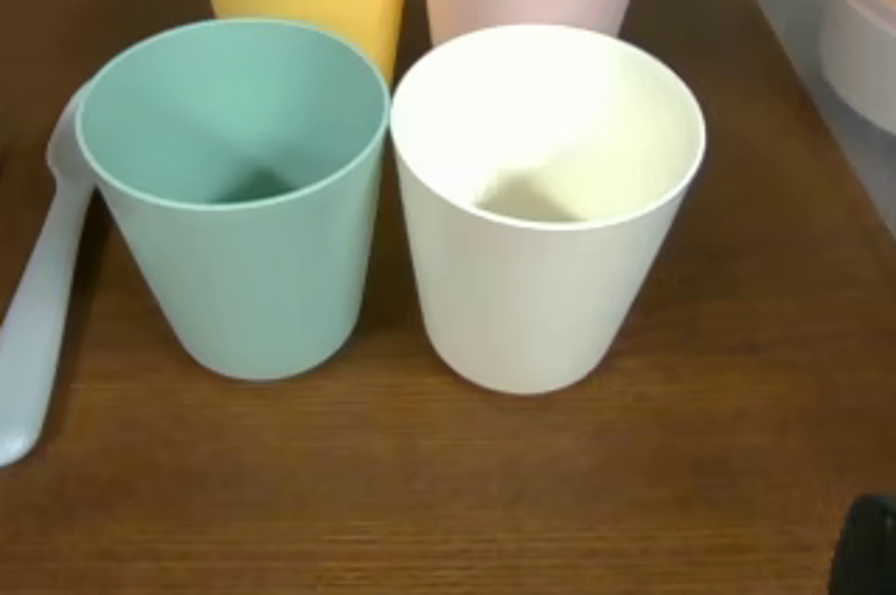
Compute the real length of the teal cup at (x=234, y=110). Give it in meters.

About 0.099 m.

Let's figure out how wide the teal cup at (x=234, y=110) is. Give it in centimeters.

About 7.1 cm.

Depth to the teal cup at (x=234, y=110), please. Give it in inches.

About 10.6 in.

